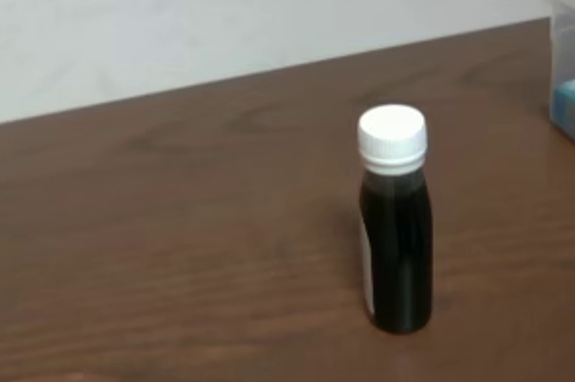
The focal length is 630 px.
open gripper how much for the white cap?
1. 3.0 centimetres
2. 1.9 centimetres
Answer:
1
